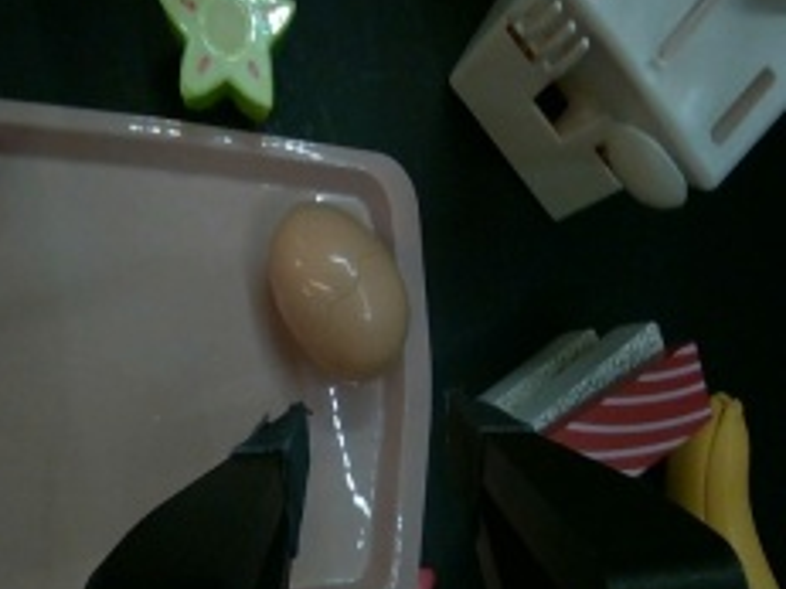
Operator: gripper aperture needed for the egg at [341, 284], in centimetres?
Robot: 4.7 centimetres
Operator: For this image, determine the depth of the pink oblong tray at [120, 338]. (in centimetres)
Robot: 19.4 centimetres
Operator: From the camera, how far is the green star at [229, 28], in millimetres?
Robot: 185 millimetres
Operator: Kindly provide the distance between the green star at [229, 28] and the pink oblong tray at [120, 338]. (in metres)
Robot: 0.091 metres
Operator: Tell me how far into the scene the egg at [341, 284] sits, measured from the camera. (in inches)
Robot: 7.3 inches
